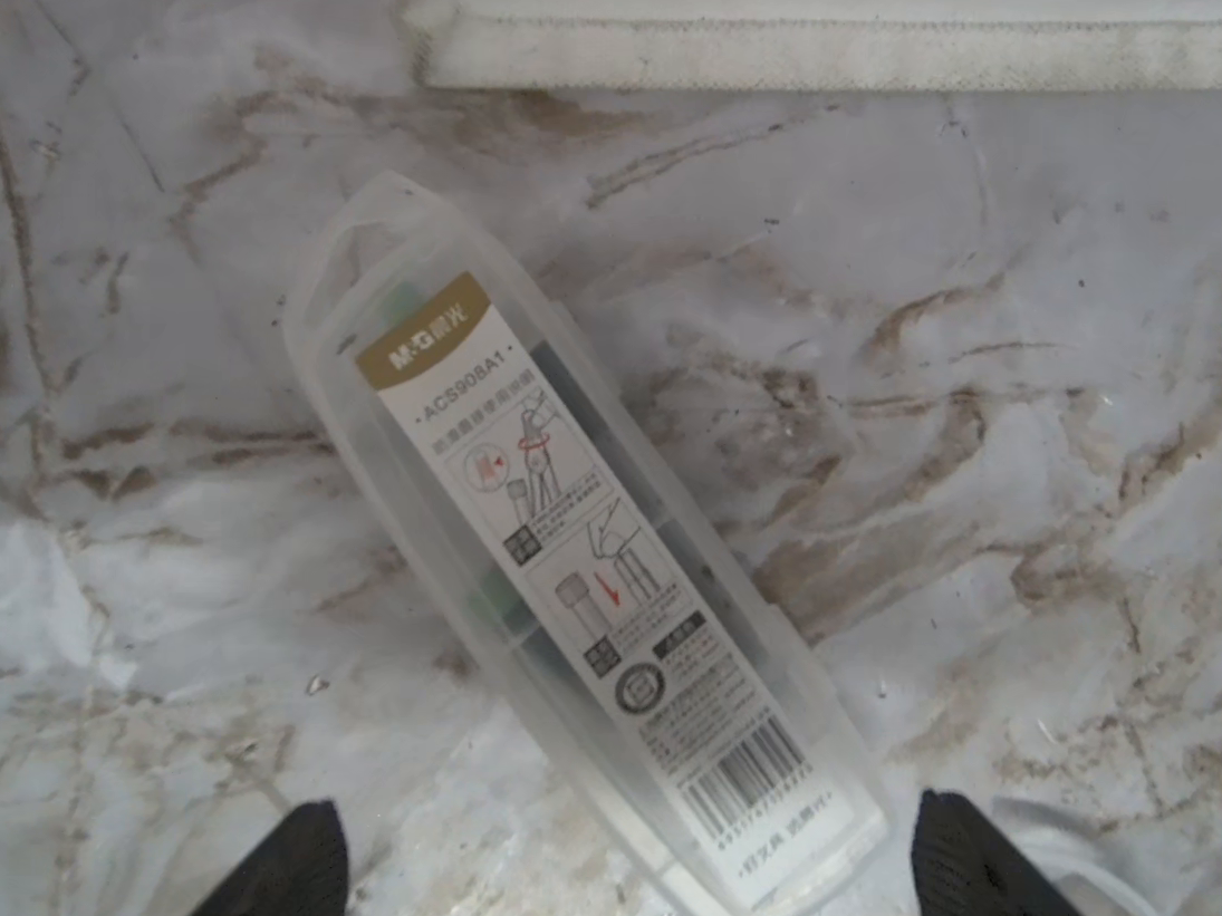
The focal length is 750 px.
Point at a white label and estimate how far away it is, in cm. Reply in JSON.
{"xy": [519, 466], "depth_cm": 12.9}
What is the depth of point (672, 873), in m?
0.128
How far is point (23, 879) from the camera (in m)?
0.138
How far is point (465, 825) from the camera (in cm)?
14.4
